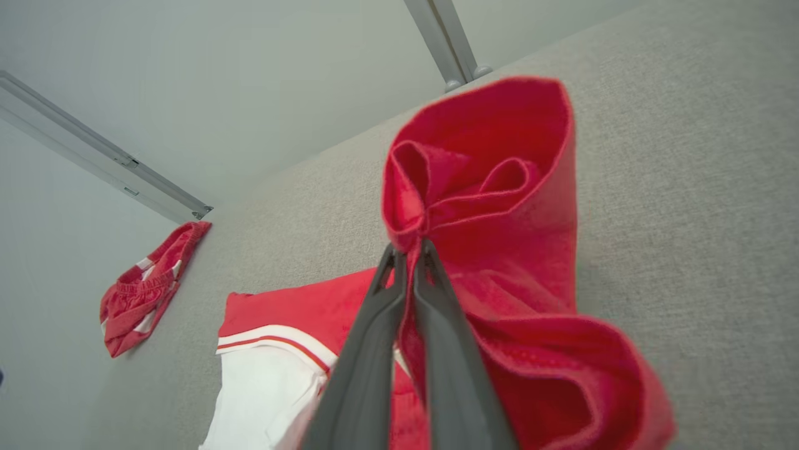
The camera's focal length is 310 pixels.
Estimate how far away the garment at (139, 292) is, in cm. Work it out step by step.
True size: about 21.8 cm
Edges: (107, 348), (179, 226)
Size in pixels = sqrt((179 - 107)^2 + (348 - 226)^2) = 142 px
Distance from the camera = focal length * true size / size in pixels = 310 * 21.8 / 142 = 47.6 cm
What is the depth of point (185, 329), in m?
0.399
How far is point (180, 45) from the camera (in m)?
0.664
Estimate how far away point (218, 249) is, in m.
0.482
